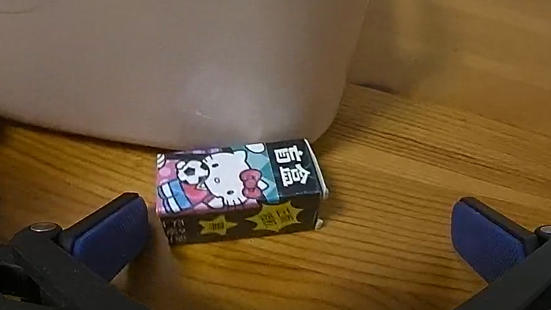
longest side of the small cartoon-printed box located at (243, 192) (centimeters): 5.2
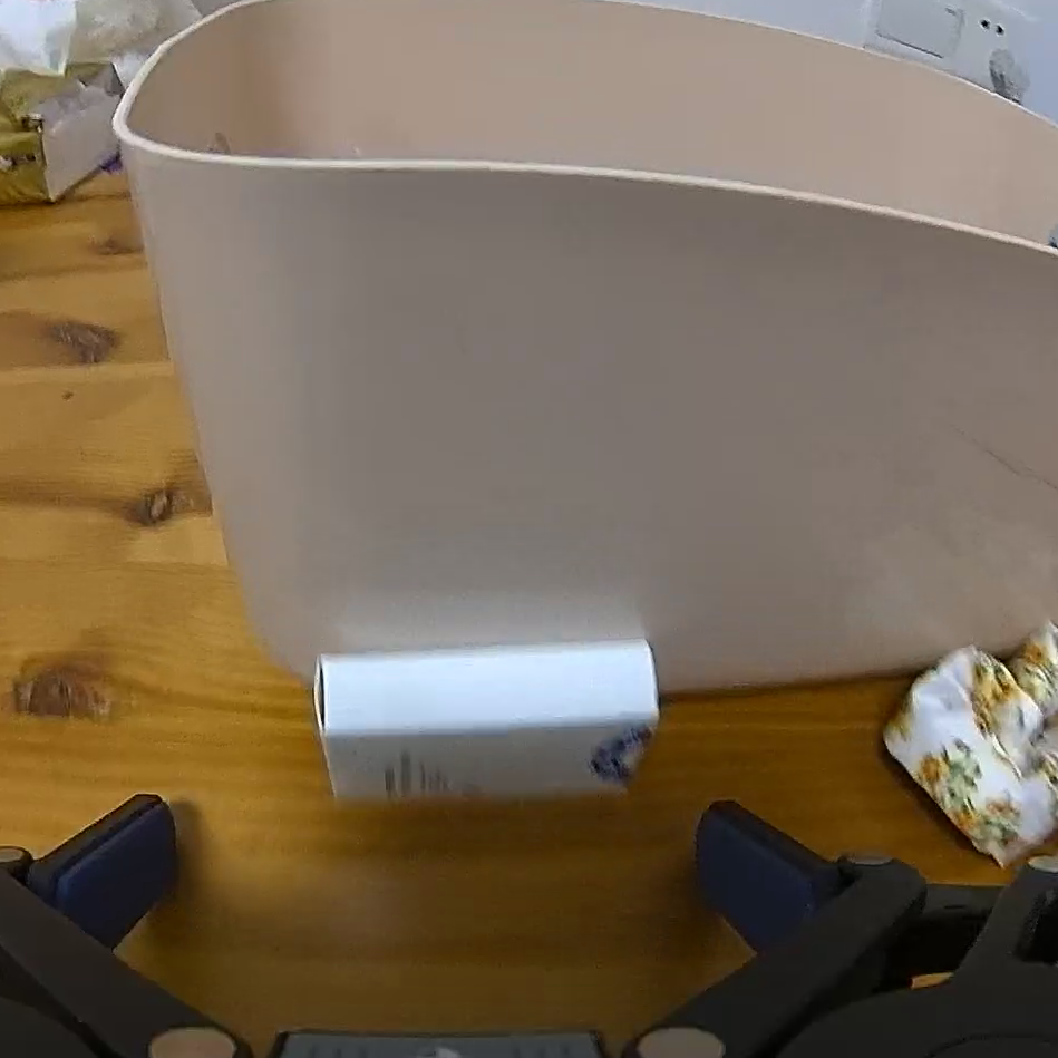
longest side of the small white box located at (488, 724) (centimeters): 5.9
